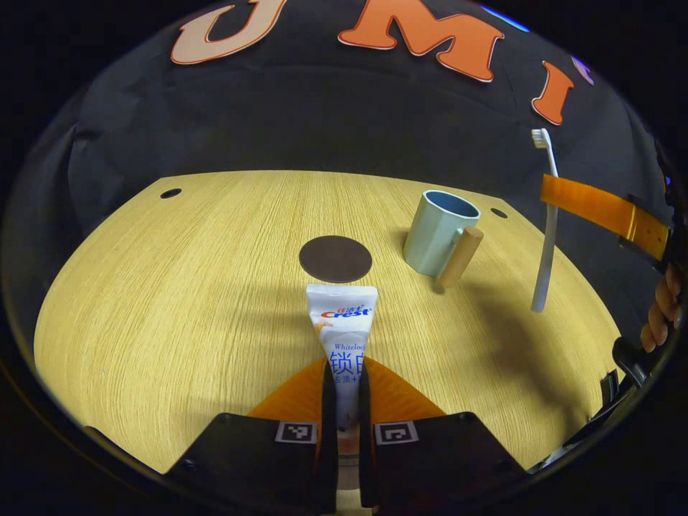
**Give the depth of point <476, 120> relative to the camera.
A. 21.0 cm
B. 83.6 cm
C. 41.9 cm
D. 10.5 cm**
C.

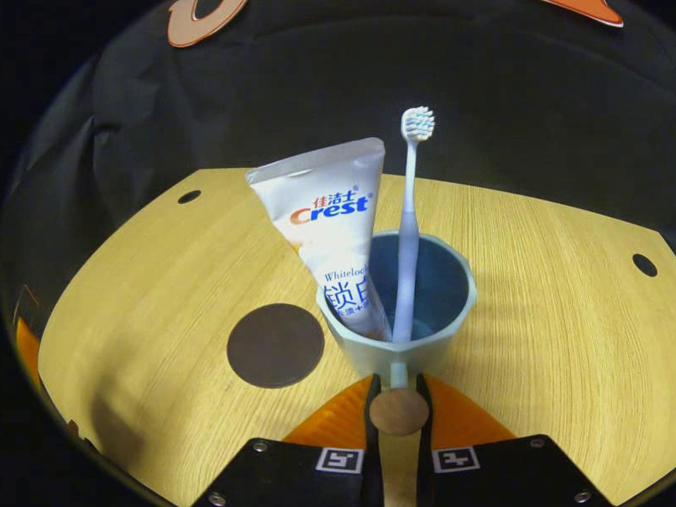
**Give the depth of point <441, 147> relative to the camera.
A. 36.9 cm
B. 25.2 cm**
A.

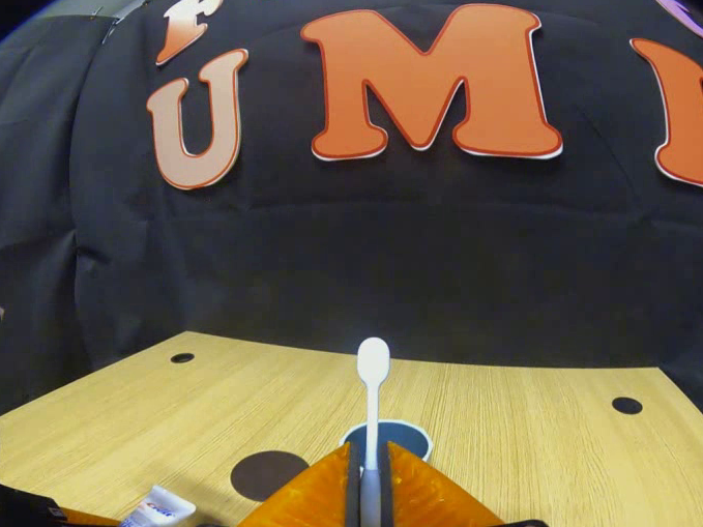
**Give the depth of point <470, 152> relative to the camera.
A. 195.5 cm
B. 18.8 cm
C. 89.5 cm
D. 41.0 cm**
D.

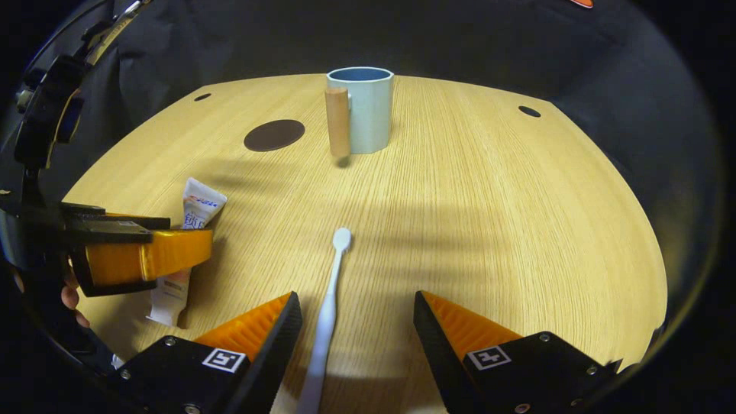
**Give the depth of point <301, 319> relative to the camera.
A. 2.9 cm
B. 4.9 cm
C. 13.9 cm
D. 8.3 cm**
C.

